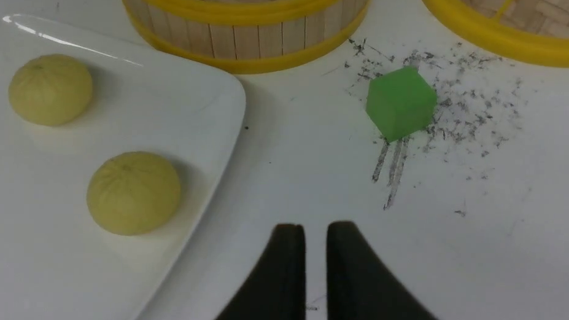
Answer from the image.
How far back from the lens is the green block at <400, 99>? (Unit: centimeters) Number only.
38.0
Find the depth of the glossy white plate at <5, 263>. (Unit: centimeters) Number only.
34.1
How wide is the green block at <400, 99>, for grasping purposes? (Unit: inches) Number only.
2.0
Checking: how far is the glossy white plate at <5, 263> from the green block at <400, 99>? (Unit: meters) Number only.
0.272
